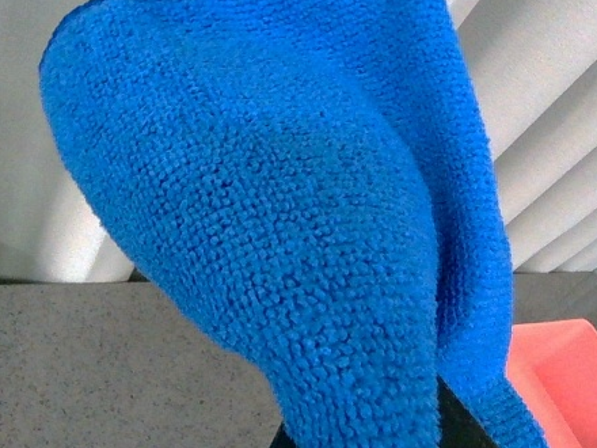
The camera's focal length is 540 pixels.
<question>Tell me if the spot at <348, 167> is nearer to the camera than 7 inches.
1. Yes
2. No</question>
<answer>1.</answer>
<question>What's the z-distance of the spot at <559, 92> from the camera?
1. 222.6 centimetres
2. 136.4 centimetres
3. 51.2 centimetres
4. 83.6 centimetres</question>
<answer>3.</answer>
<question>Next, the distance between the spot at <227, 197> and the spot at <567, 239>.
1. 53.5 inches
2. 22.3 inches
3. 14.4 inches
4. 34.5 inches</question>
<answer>4.</answer>
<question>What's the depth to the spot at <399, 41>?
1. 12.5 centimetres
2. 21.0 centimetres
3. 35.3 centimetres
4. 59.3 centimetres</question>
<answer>1.</answer>
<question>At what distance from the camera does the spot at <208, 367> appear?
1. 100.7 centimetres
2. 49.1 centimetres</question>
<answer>2.</answer>
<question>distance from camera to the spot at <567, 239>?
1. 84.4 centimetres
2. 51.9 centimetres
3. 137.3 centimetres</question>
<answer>1.</answer>
